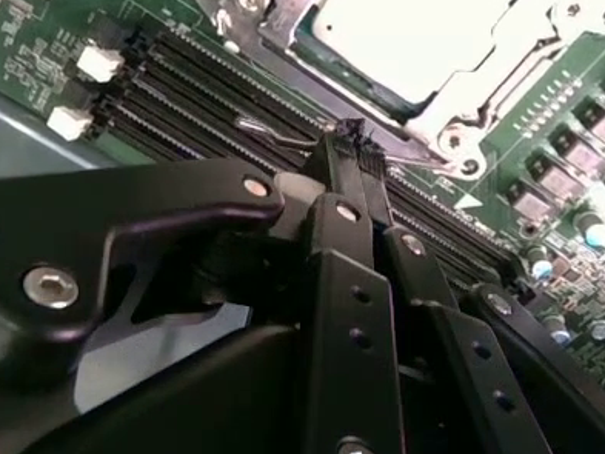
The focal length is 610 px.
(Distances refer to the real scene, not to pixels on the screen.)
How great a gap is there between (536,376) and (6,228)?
8.6cm

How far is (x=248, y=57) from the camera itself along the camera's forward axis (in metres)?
0.169

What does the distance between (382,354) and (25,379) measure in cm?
4.5

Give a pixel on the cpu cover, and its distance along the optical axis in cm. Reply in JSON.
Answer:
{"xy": [287, 2], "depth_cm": 15.6}

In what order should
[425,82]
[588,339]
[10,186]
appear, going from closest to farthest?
[10,186] < [425,82] < [588,339]

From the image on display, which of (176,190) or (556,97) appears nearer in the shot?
(176,190)

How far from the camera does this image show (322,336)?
0.081 m

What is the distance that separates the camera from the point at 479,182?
7.48 inches

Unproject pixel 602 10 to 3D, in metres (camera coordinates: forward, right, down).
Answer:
(0.158, 0.079, -0.057)

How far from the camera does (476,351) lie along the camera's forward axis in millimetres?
96

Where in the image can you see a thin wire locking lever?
(268, 131)

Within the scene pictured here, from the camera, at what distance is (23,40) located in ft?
0.562

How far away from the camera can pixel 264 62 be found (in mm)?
169

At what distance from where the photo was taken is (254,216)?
10.6 centimetres

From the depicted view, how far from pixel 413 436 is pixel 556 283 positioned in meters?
0.147

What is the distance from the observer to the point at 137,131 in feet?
0.595

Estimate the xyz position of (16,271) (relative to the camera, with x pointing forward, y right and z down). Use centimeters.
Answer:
(7.1, -3.3, 0.5)

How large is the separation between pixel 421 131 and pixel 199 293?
3.62 inches

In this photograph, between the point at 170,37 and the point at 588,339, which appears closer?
the point at 170,37
